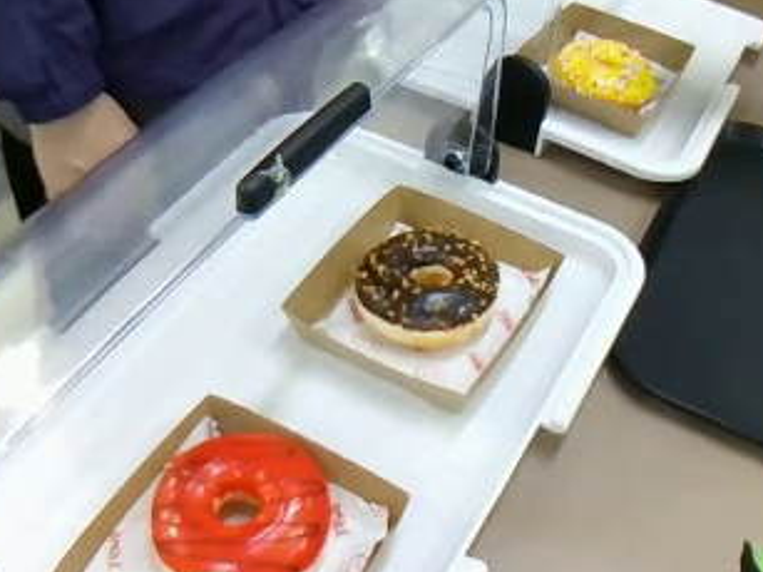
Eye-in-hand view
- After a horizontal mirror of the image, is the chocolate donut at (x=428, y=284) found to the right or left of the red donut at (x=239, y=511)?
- Left
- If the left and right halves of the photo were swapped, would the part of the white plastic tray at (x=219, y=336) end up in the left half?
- No
